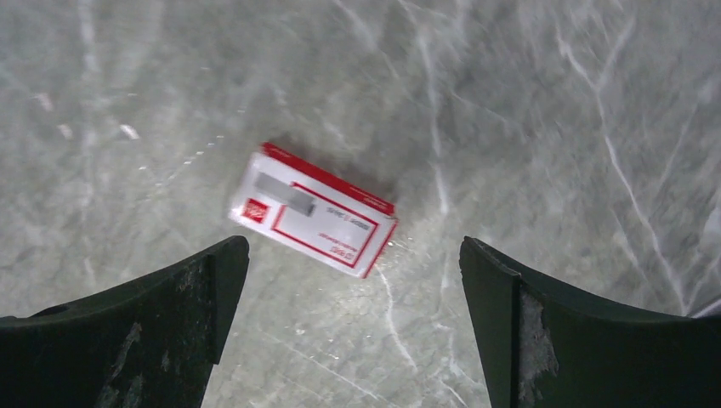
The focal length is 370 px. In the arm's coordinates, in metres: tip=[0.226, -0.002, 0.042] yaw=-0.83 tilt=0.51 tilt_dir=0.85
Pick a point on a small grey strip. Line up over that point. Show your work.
Small grey strip: pixel (298, 200)
Spot straight below the gripper: (358, 225)
Gap right in the image ≈ -0.027 m
Gap up in the image ≈ 0.012 m
Image right, in the arm's axes = (cos(yaw), sin(yaw)) = (cos(-0.83), sin(-0.83)) = (0.675, -0.738)
Image up, in the arm's axes = (-sin(yaw), cos(yaw)) = (0.738, 0.675)
Move = gap right · image right + gap up · image up = -0.027 · (0.675, -0.738) + 0.012 · (0.738, 0.675) = (-0.009, 0.028) m
Target = tip + move = (0.226, -0.002) + (-0.009, 0.028) = (0.217, 0.026) m
Distance to move = √((-0.009)² + 0.028²) = 0.029 m
Lined up before the move (within 0.02 m)? 0.029 ≥ 0.02, so no
